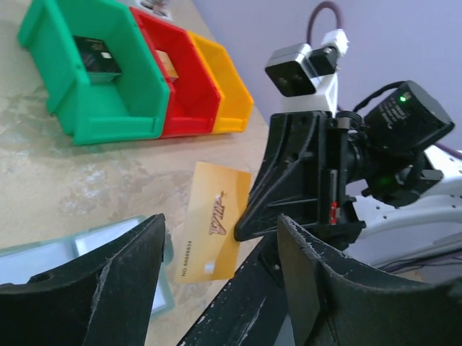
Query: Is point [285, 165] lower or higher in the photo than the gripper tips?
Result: higher
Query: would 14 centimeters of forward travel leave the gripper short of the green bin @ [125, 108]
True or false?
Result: true
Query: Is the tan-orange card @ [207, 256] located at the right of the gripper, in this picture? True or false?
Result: false
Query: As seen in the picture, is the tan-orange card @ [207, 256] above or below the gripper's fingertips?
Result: below
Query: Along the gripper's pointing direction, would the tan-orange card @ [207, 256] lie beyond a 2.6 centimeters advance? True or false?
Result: false
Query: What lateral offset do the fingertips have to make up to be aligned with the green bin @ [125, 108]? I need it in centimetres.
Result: left: 14.6
